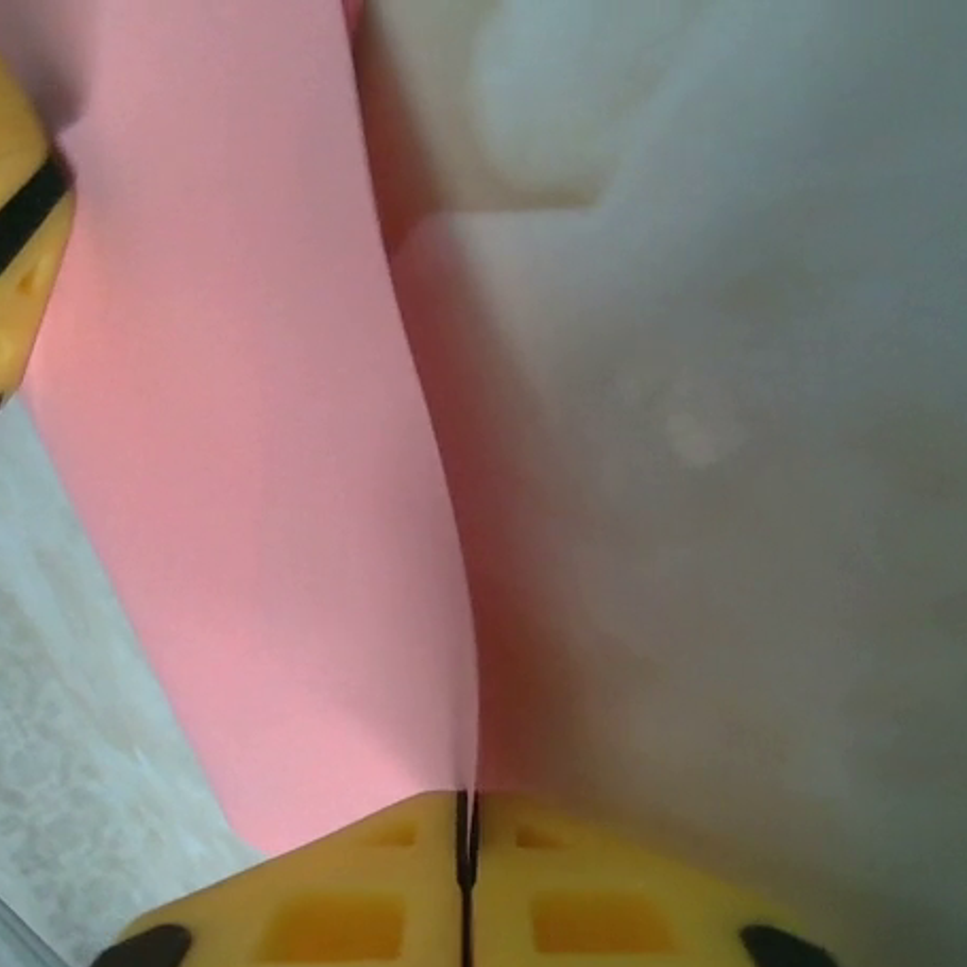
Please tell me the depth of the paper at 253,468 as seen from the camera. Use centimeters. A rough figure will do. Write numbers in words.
ten centimetres
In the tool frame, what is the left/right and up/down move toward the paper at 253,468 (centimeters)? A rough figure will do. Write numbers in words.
three centimetres left; three centimetres up
